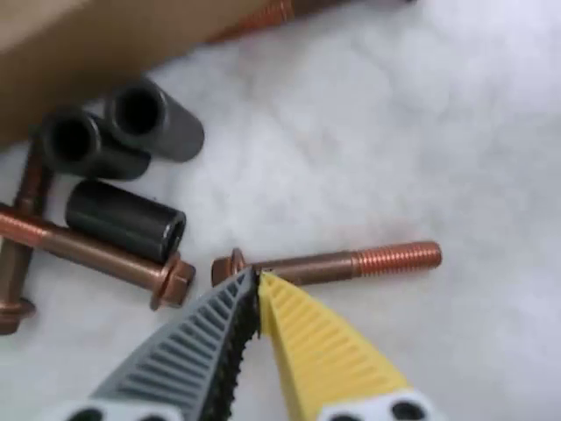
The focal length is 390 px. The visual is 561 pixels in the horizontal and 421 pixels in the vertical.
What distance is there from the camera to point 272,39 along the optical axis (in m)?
0.135

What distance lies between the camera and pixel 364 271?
133mm

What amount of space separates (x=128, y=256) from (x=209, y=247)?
26 mm

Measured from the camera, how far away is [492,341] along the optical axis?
0.480 feet

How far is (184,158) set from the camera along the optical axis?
13.2 cm

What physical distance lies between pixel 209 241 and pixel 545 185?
4.91 inches

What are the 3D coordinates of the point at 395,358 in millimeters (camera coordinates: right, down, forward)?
(41, 52, 142)

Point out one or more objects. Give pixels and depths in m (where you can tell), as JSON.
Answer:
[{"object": "copper bolt", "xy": [343, 261], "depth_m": 0.132}, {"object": "cardboard box wall", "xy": [80, 45]}]

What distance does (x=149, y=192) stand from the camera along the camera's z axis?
0.137m

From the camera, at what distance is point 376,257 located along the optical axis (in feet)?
0.436

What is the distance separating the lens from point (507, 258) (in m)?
0.146

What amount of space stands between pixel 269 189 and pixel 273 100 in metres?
0.030

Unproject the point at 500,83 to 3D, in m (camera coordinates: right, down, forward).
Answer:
(0.079, -0.046, 0.143)

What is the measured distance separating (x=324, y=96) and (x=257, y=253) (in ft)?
0.194

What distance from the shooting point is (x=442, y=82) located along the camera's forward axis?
14.1 centimetres
